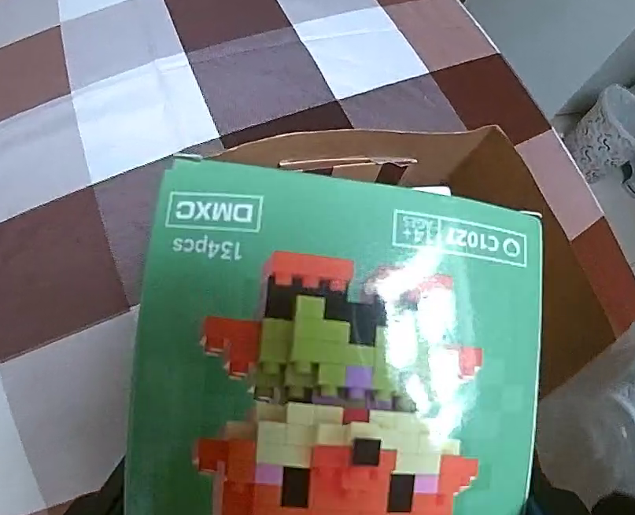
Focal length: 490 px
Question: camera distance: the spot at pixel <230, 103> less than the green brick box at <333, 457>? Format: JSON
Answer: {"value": false}

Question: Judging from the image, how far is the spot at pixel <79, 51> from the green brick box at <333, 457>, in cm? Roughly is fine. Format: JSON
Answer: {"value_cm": 45}

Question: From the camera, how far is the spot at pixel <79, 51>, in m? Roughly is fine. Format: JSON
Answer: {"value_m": 0.39}

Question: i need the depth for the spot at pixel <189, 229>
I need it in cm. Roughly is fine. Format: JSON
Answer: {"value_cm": 9}

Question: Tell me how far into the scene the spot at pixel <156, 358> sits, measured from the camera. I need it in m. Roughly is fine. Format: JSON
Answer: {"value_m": 0.08}

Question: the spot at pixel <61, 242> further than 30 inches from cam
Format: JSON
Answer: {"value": false}

